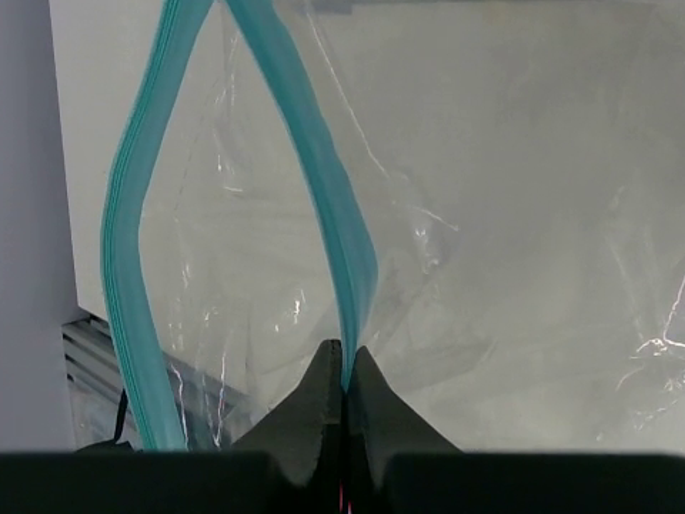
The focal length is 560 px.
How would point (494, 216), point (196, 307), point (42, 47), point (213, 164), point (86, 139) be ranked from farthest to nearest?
point (42, 47)
point (86, 139)
point (196, 307)
point (213, 164)
point (494, 216)

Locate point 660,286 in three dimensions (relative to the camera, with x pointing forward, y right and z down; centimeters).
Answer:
(25.2, 14.6, 1.3)

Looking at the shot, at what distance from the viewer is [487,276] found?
309mm

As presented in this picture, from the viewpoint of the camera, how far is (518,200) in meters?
0.290

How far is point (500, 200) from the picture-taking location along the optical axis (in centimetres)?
29.7

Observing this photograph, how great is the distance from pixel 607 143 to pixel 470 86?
0.081m

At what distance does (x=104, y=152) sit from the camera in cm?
58.0

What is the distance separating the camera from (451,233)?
319 millimetres

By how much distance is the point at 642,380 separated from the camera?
10.49 inches

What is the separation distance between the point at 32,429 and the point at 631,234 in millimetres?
758

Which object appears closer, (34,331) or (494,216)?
(494,216)

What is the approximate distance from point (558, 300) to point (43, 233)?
63.0 centimetres

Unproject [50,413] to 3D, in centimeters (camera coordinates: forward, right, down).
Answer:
(74.2, -39.2, 21.0)

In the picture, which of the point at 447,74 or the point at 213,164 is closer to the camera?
the point at 447,74

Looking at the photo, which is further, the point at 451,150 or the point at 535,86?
the point at 451,150

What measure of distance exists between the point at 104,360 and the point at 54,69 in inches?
13.73

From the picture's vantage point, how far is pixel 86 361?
705 mm

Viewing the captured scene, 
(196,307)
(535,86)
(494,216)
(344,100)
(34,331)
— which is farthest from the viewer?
(34,331)

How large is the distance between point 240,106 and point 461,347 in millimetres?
242

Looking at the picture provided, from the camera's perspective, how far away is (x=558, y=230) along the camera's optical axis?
0.913 feet

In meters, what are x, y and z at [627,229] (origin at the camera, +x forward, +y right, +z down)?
(0.256, 0.132, -0.013)

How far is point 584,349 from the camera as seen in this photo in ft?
0.926

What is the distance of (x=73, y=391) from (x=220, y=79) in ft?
1.723
